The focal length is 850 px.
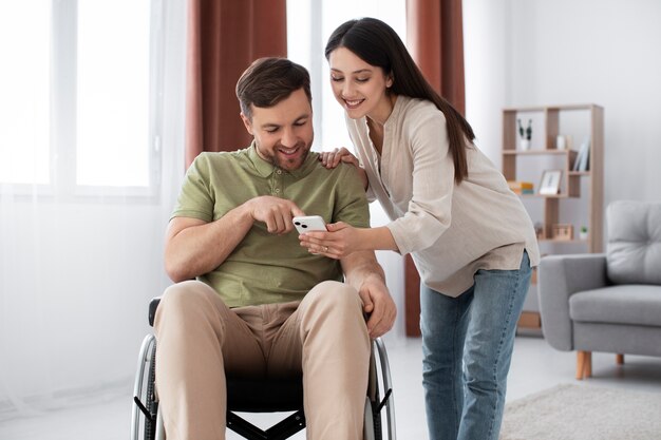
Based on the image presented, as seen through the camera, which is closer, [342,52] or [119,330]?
[342,52]

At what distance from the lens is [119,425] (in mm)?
2912

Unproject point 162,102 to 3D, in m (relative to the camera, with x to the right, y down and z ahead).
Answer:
(-0.71, -0.49, 3.56)

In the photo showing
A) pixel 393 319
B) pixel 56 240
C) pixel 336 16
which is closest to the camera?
pixel 393 319

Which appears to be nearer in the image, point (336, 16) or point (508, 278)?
point (508, 278)

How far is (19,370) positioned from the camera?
3.08 metres

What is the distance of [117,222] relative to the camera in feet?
11.2

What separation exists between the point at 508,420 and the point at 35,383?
1.73m

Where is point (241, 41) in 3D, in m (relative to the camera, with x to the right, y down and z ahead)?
(-0.39, -0.78, 3.70)

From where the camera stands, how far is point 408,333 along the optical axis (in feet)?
16.8

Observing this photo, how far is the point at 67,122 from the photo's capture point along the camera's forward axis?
324cm

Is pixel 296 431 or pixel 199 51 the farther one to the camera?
pixel 199 51

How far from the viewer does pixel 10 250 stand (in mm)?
3055

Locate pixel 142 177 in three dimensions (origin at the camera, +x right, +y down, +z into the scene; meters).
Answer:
(-0.78, -0.18, 3.52)

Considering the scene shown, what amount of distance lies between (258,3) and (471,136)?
2186 millimetres

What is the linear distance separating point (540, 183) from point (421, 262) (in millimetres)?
3850

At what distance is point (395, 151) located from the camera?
1859 mm

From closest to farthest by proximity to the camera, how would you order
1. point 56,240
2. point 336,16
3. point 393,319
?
point 393,319, point 56,240, point 336,16

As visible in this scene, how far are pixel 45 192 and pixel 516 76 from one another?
3753 mm

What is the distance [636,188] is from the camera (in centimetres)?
552

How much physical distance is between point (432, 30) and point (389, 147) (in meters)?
3.48

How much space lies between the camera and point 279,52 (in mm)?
3898

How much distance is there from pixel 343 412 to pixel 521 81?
16.0 feet
